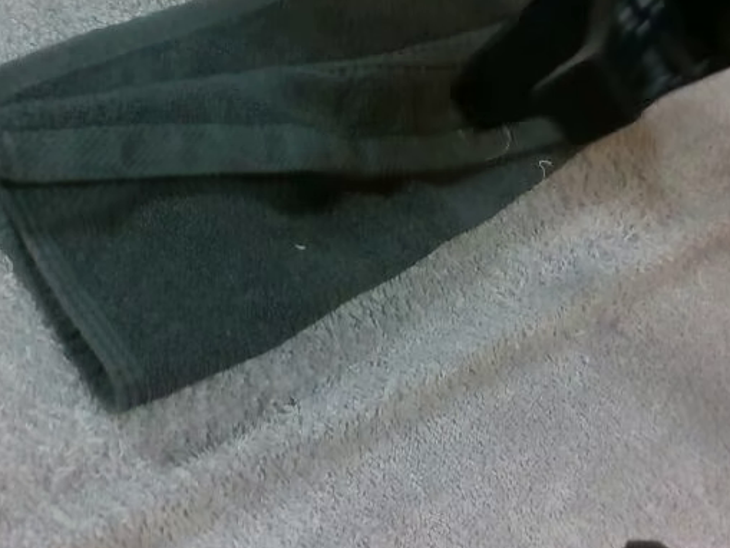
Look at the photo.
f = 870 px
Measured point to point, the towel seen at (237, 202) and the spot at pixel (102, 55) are 0.07 m apart.
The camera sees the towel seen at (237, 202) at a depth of 0.31 m.
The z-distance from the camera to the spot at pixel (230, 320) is 0.30 m.
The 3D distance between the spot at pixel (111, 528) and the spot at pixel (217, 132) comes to 0.14 m.
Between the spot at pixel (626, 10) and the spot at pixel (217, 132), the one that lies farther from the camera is the spot at pixel (217, 132).
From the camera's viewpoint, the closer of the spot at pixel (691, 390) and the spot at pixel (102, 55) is the spot at pixel (102, 55).
